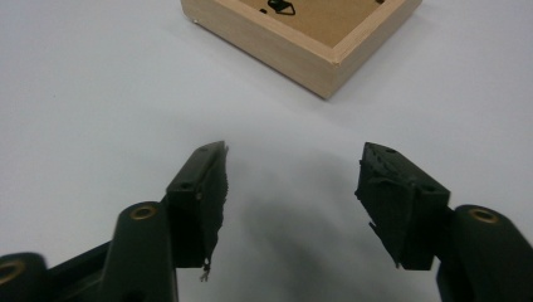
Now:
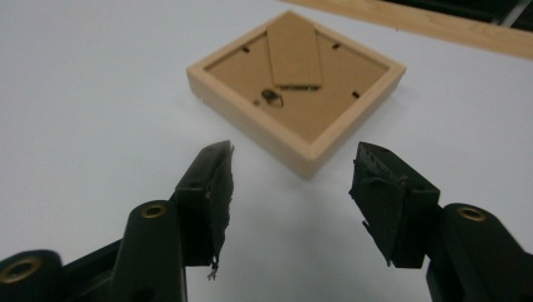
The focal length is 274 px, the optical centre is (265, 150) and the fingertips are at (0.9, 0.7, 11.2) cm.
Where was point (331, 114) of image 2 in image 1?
[353, 20]
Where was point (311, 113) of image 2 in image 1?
[328, 20]
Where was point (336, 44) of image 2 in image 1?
out of view
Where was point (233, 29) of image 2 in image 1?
out of view
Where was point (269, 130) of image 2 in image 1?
[281, 36]
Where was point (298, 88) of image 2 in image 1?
out of view
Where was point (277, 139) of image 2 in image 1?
[290, 46]
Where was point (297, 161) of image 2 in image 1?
[315, 71]
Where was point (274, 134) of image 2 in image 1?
[287, 39]
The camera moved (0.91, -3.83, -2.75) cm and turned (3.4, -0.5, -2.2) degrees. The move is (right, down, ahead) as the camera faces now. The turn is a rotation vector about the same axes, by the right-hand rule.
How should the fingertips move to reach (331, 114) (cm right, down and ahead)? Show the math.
Match in image 1: (353, 20)
Lens distortion: small
Without the rotation = (353, 20) rotated by (-3.4, 0.5, 2.2) degrees = (358, 42)
Parallax in y = 42 - 114 = -72 px
Pixels from centre = 42 - 150 = -108 px
Depth = (focal length * move down - pixels from centre * move ahead) / parallax = (274 * (-3.83) - (-108) * (-2.75)) / (-72) = (-1049.42 - 297) / (-72) = -1346.42 / (-72) = 18.7 cm
Right of the camera = (x - centre x) * depth / focal length = (331 - 265) * 18.7 / 274 = 4.5 cm
Down from the camera = (y - centre y) * depth / focal length = (114 - 150) * 18.7 / 274 = -2.5 cm
From the fingertips = (right, down, depth) - fingertips = (4.5, -2.5, 18.7) - (0.9, 0.7, 11.2) = (3.6, -3.2, 7.5) cm
Would closing now pinch that exact spot? no
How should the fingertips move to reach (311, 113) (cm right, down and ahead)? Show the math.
Match in image 1: (328, 20)
Lens distortion: small
Without the rotation = (328, 20) rotated by (-3.4, 0.5, 2.2) degrees = (333, 42)
Parallax in y = 42 - 113 = -71 px
Pixels from centre = 42 - 150 = -108 px
Depth = (focal length * move down - pixels from centre * move ahead) / parallax = (274 * (-3.83) - (-108) * (-2.75)) / (-71) = (-1049.42 - 297) / (-71) = -1346.42 / (-71) = 19.0 cm
Right of the camera = (x - centre x) * depth / focal length = (311 - 265) * 19.0 / 274 = 3.2 cm
Down from the camera = (y - centre y) * depth / focal length = (113 - 150) * 19.0 / 274 = -2.6 cm
From the fingertips = (right, down, depth) - fingertips = (3.2, -2.6, 19.0) - (0.9, 0.7, 11.2) = (2.3, -3.3, 7.8) cm
Would closing now pinch that exact spot? no
